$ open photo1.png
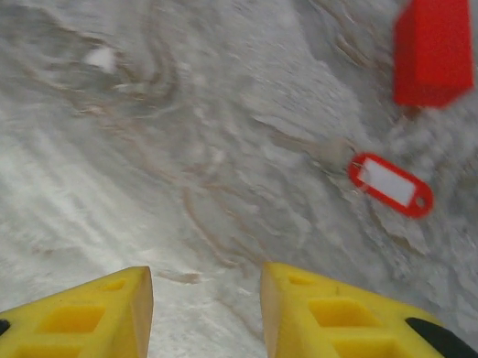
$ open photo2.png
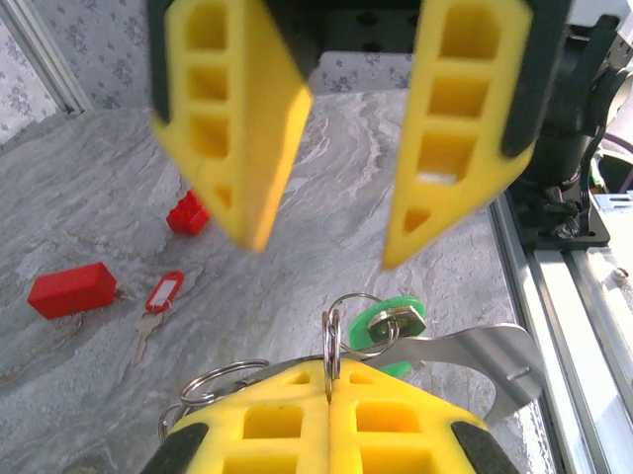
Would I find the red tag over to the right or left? Left.
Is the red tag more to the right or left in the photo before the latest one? Right.
